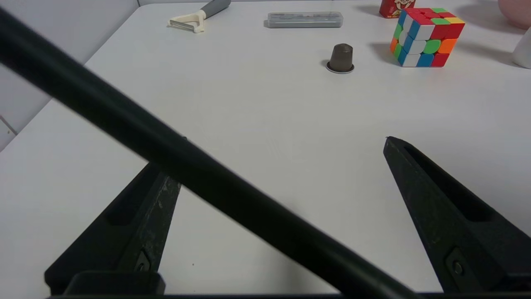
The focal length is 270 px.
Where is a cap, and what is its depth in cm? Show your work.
Location: (340, 59)
Edges: (340, 43), (340, 73)
Apparent size = 73 - 43 = 30 px
Physical size ≈ 3.6 cm
Distance = focal length × physical size / apparent size = 270 × 3.6 / 30 = 32.4 cm
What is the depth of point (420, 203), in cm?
9.6
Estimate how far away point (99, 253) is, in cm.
6.4
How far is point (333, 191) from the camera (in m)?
0.212
